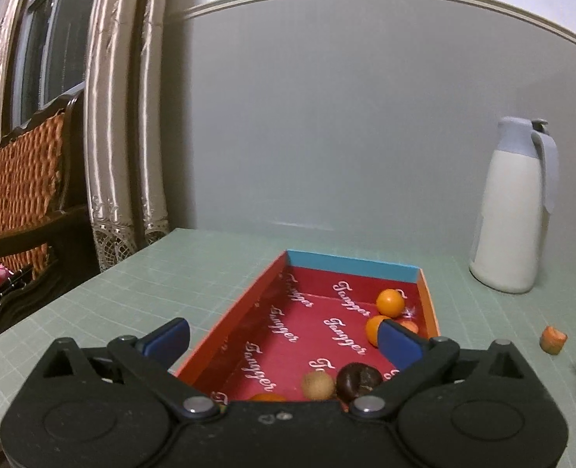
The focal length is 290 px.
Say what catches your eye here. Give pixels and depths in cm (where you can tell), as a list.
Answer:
- wicker chair (20, 183)
- red box (253, 319): 27.0 cm
- curtain (117, 144): 51.5 cm
- tan round fruit (317, 386): 18.9 cm

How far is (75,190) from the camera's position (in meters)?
0.590

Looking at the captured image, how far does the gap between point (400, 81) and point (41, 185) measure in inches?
35.92

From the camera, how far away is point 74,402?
0.046 m

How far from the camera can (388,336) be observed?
12.3cm

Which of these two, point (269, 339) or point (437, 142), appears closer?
point (269, 339)

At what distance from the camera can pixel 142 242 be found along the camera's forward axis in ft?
1.984

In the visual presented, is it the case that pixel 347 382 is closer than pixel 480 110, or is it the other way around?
pixel 347 382

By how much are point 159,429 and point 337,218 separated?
544 mm

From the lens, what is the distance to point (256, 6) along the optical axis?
0.488 metres

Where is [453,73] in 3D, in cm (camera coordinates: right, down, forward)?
(31.0, -30.8, 42.0)

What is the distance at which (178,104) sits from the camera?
1.984 feet

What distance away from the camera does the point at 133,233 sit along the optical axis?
0.584m

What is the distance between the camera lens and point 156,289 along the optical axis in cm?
36.3

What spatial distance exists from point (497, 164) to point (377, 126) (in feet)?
0.764

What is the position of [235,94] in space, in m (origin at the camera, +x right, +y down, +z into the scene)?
(-0.110, -0.300, 0.561)

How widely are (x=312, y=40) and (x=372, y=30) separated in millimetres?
120

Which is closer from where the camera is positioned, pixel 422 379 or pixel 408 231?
pixel 422 379
